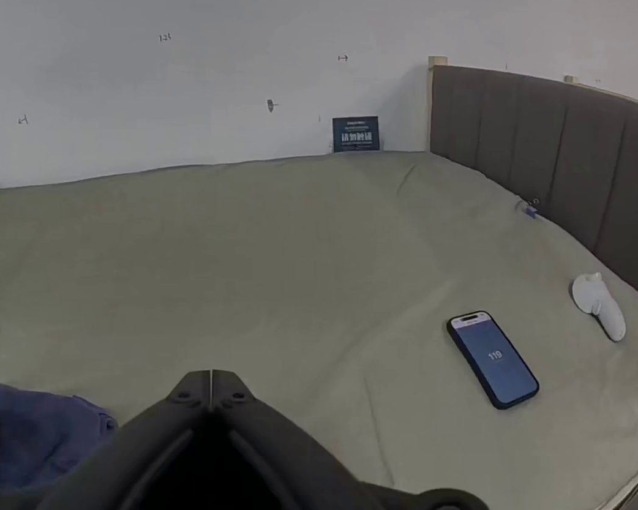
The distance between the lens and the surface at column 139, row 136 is 109.3 centimeters.
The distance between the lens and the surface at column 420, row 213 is 75.1 centimeters.
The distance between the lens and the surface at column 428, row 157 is 110.9 centimeters.
